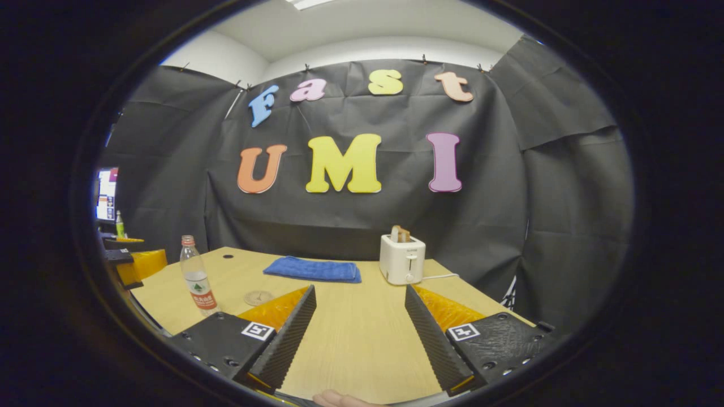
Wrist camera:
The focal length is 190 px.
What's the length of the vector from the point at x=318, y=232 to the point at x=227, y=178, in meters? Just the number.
0.728

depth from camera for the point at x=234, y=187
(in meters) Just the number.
0.886

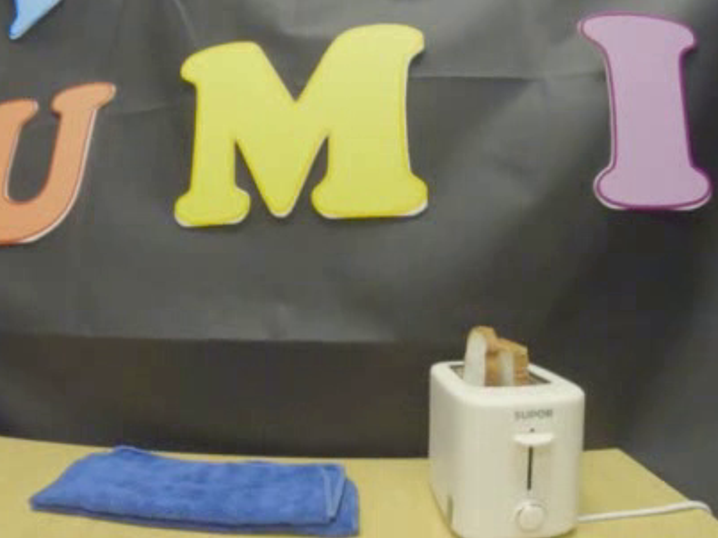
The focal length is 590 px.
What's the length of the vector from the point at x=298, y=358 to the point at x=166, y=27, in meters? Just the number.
0.677

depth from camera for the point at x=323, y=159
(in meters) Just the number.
0.778

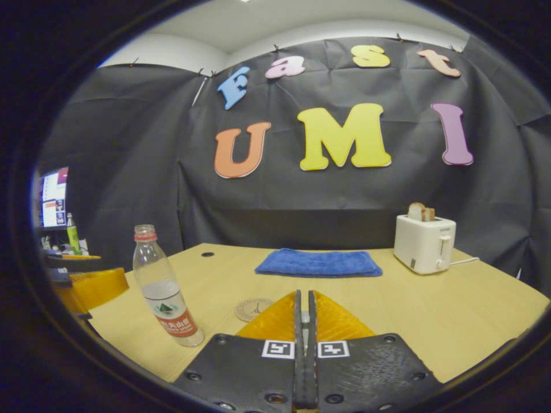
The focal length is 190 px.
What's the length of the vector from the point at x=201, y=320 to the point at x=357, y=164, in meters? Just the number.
0.741

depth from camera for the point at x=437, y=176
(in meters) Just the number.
0.475

